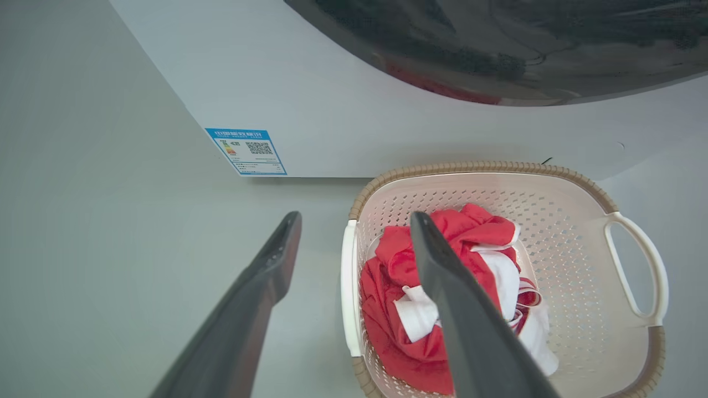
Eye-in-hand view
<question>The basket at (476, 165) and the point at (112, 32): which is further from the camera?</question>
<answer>The point at (112, 32)</answer>
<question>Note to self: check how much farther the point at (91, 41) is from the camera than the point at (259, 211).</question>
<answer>Approx. 14.2 cm</answer>
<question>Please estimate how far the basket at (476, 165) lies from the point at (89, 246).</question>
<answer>Approx. 55.5 cm</answer>
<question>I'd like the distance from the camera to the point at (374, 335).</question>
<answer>Approx. 29.3 cm</answer>
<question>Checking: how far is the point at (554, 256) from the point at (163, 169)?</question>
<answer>Approx. 60.6 cm</answer>
